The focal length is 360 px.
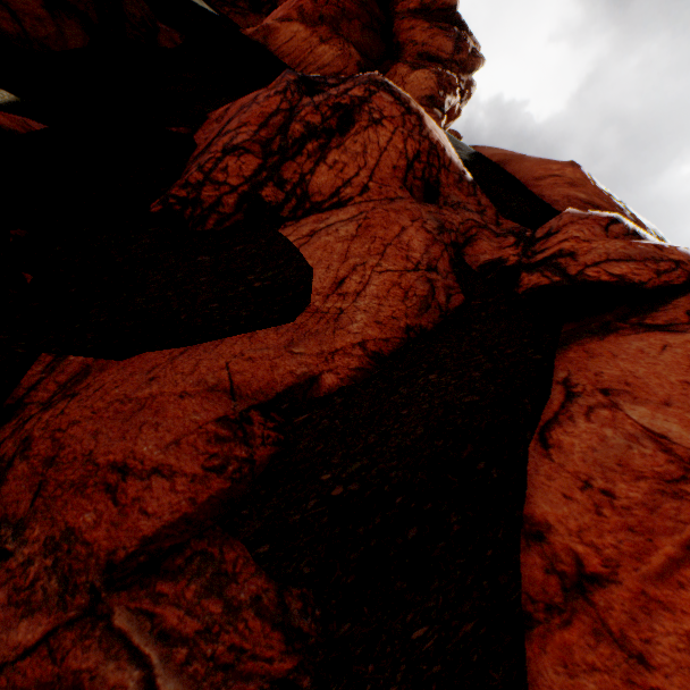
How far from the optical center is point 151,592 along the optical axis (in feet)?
9.93

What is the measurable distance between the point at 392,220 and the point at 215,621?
5295 mm

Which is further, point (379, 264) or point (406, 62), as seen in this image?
point (406, 62)

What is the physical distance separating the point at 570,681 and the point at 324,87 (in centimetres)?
963

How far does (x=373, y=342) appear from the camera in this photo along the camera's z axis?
4465 millimetres

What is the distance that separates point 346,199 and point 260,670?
19.6ft

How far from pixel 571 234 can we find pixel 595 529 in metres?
3.92

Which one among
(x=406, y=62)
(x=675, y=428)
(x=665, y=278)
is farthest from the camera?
(x=406, y=62)

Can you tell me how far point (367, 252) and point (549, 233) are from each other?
2878 mm

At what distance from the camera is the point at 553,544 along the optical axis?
342 cm

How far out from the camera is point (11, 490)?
3510 millimetres

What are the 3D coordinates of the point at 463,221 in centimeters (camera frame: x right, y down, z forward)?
(200, -210, 614)

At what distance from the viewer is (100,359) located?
14.6 ft

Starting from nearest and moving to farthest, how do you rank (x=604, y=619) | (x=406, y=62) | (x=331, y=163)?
(x=604, y=619)
(x=331, y=163)
(x=406, y=62)

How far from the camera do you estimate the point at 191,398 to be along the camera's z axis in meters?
3.91

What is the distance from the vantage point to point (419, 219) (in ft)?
18.7

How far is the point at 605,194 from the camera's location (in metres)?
8.28

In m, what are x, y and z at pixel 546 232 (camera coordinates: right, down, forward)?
(3.16, -1.79, 5.72)

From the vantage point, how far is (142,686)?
2740 millimetres

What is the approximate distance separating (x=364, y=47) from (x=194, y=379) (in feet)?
72.8

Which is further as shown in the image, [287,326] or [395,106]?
[395,106]

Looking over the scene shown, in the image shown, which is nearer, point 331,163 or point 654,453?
point 654,453

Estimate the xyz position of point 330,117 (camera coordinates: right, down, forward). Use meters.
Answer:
(-0.26, -4.05, 6.39)
